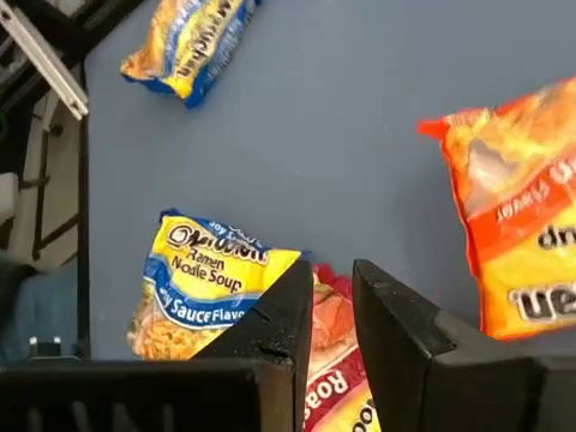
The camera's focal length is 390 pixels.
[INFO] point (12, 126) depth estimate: 58.2cm.
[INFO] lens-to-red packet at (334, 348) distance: 18.5cm.
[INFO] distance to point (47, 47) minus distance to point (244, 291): 23.8cm.
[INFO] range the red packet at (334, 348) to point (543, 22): 20.9cm.
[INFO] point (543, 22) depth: 20.9cm.
